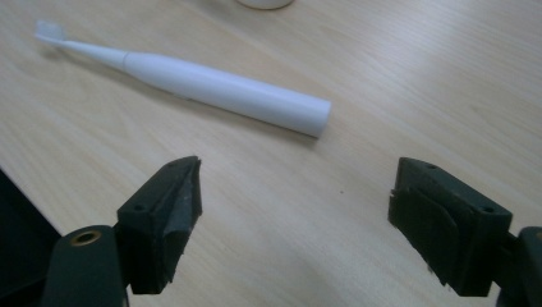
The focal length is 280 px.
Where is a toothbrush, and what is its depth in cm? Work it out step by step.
Pixel: (285, 108)
Opposite edges: (175, 93), (184, 61)
Size in the image = sqrt((184 - 175)^2 + (93 - 61)^2) = 33 px
Actual size ≈ 2.3 cm
Depth = focal length * actual size / size in the image = 280 * 2.3 / 33 = 19.5 cm
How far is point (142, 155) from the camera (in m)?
0.180
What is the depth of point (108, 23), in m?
0.244
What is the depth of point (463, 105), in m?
0.220
